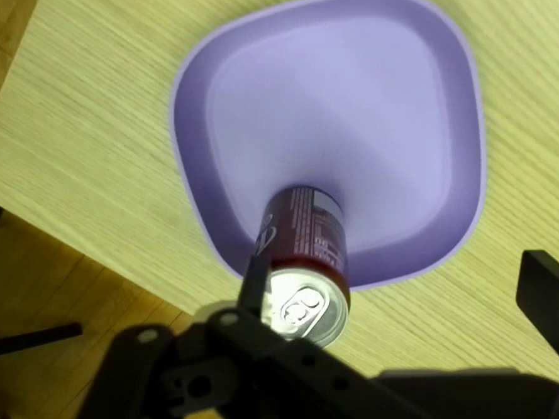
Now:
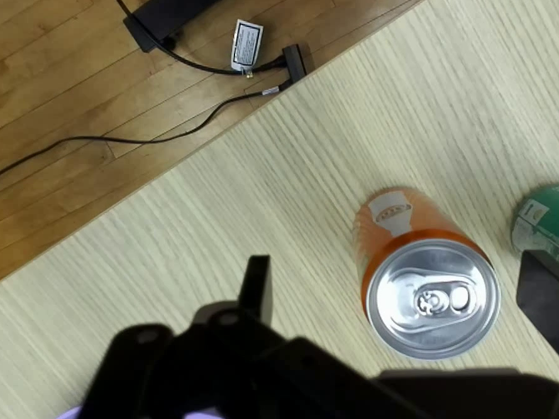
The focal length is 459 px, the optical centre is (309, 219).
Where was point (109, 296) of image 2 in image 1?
out of view
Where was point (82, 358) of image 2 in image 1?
[176, 28]
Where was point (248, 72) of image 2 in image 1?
out of view
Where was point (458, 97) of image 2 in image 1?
out of view
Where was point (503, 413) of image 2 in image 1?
on the gripper
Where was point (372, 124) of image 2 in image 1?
out of view
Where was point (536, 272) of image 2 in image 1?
on the gripper
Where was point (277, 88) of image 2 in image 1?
out of view
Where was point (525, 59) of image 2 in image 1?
out of view
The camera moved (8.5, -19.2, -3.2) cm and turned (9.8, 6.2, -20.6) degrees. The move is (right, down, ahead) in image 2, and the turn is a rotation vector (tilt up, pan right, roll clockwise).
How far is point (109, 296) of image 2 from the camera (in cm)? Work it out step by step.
Match in image 1: out of view, so can't triangulate
Depth ≈ 30.7 cm
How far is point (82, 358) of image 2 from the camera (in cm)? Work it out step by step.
Match in image 1: (176, 28)
Lens distortion: small
Corrected for the turn = (176, 28) rotated by (-9.8, -6.2, 20.6) degrees = (192, 68)
Parallax in y = 68 - 358 = -290 px
Pixels from centre = 68 - 219 = -151 px
Depth = (focal length × move down - pixels from centre × move ahead) / parallax = (459 × (-19.2) - (-151) × (-3.2)) / (-290) = (-8812.8 - 483.2) / (-290) = -9296 / (-290) = 32.1 cm
